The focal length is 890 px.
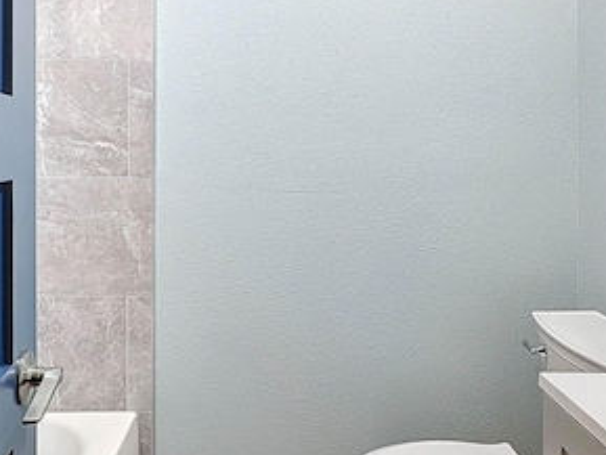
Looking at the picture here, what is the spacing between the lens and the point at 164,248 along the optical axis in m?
2.76

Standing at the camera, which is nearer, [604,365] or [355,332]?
[604,365]

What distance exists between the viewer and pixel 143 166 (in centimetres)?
272

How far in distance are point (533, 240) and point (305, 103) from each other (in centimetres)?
81

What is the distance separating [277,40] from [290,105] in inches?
8.0

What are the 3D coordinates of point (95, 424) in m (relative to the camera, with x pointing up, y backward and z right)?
(-0.58, -2.67, -0.61)

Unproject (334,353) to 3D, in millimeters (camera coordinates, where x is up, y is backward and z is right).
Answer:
(-383, -2804, 95)

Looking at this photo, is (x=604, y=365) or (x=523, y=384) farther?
(x=523, y=384)

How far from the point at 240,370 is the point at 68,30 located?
1178mm

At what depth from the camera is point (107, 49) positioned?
8.81ft

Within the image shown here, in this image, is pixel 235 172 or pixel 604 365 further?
pixel 235 172

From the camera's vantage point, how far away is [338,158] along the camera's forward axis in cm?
274

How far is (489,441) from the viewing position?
2.82m

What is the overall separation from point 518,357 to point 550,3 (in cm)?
109

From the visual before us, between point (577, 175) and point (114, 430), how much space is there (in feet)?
5.18

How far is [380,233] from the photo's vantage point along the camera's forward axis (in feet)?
9.07

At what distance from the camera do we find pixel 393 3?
2.68 meters

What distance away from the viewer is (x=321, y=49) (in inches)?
106

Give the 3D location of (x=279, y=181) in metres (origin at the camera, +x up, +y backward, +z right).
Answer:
(0.14, -2.74, -0.07)

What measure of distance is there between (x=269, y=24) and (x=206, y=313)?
0.91 metres

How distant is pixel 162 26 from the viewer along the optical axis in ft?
8.82
